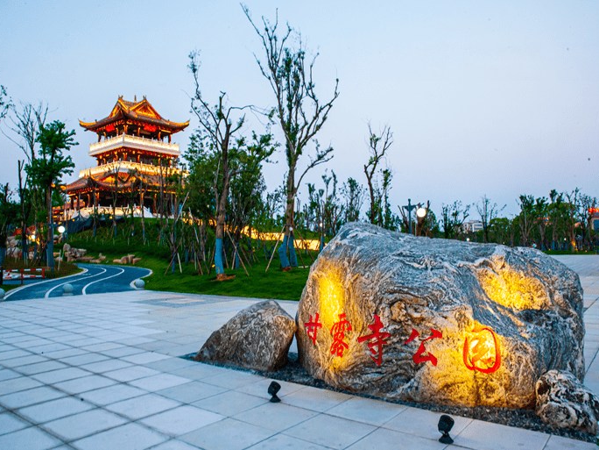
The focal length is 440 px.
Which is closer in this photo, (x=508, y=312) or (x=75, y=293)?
(x=508, y=312)

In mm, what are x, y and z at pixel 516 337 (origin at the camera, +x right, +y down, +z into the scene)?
(1851, 958, 3775)

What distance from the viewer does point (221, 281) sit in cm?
1501

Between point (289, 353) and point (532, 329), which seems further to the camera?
point (289, 353)

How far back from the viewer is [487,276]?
4252 mm

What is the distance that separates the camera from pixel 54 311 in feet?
32.9

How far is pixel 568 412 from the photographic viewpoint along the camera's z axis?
3372mm

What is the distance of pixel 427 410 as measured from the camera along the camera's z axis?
3.75 meters

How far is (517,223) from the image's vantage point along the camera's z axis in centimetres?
5141

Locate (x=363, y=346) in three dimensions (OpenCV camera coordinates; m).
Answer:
(0.62, 1.17, 4.22)

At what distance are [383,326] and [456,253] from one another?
1.09m

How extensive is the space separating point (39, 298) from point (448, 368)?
12875 millimetres

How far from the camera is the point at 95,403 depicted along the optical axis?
4.02 m

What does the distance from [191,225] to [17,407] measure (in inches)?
729

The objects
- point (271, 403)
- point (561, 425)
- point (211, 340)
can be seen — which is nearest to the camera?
point (561, 425)

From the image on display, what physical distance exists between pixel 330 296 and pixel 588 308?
7662mm

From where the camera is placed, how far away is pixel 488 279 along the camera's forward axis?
4.25m

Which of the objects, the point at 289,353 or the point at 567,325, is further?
the point at 289,353

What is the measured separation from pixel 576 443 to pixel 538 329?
1047 mm

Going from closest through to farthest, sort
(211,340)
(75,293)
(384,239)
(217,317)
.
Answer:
(384,239) < (211,340) < (217,317) < (75,293)

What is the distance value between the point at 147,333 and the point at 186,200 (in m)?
13.5

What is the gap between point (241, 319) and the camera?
5452 millimetres

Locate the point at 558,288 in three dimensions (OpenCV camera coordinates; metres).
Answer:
(2.49, 0.61, 4.26)
